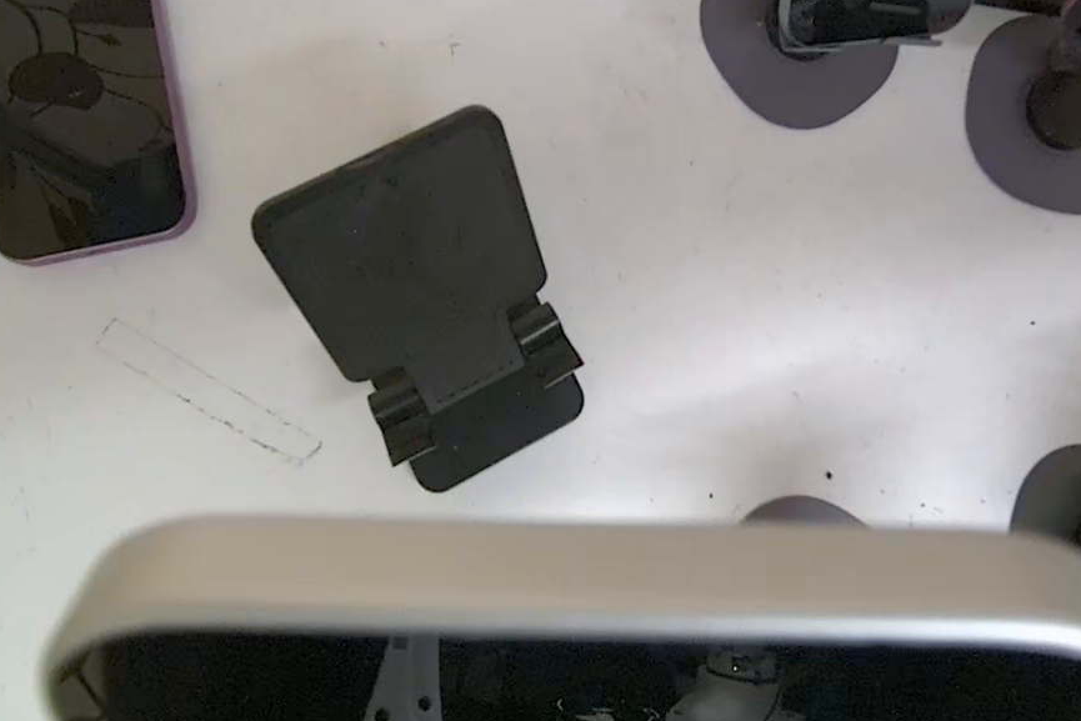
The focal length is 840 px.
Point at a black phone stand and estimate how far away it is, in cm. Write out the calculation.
Position in the image: (401, 249)
Opposite edges: (331, 356), (540, 258)
Apparent size = sqrt((540 - 331)^2 + (356 - 258)^2) = 231 px
True size: about 6.7 cm
Distance from the camera = focal length * true size / apparent size = 840 * 6.7 / 231 = 24.4 cm
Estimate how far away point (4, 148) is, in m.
0.314
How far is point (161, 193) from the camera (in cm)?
31.8
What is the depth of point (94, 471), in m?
0.308
